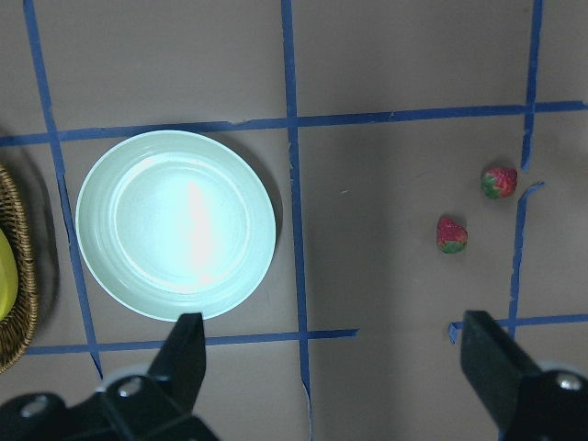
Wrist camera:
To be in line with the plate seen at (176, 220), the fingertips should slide fifteen centimetres left.
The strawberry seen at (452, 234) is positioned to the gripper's right.
